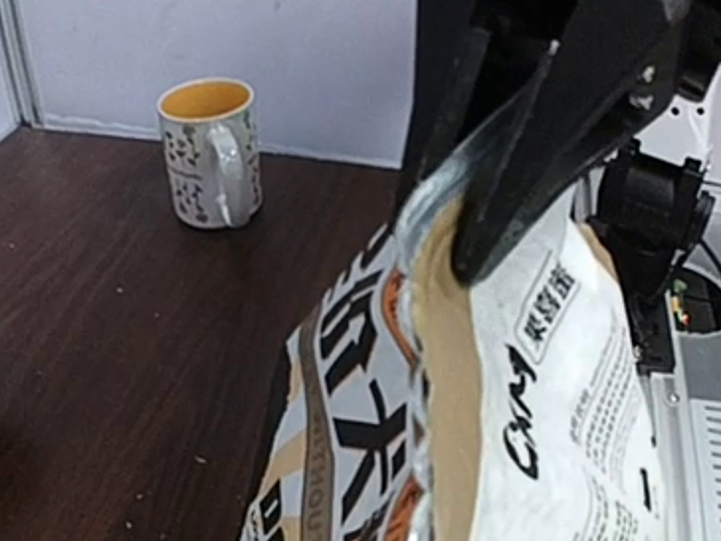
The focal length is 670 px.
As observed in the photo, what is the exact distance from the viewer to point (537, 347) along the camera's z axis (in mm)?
181

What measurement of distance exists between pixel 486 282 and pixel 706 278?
1.578 ft

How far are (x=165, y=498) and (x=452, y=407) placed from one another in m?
0.342

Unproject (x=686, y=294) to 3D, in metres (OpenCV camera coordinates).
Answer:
(0.289, 0.022, 0.545)

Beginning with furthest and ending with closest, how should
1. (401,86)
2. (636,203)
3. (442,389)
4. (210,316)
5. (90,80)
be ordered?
(90,80) → (401,86) → (210,316) → (636,203) → (442,389)

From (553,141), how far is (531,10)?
0.153 feet

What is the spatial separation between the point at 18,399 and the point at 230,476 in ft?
0.613

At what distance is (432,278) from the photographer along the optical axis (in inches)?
5.76

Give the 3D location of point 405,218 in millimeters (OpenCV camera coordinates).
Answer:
(10, -11, 148)

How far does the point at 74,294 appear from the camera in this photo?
55.6 centimetres

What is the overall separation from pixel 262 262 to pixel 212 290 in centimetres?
5.3

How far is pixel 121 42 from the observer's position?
0.764 m

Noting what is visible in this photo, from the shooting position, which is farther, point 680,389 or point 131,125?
point 131,125

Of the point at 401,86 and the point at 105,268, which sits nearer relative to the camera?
the point at 105,268

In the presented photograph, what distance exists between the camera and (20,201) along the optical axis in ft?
2.197

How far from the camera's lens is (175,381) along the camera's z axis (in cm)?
48.2

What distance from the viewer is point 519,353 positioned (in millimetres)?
174

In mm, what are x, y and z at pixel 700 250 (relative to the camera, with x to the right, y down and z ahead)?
(330, -19, 592)

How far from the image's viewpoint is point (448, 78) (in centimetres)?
14.6

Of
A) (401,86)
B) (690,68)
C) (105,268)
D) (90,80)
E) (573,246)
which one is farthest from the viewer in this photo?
(90,80)

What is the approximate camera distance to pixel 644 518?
195mm

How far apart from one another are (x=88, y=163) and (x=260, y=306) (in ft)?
1.082

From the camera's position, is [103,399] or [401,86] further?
[401,86]
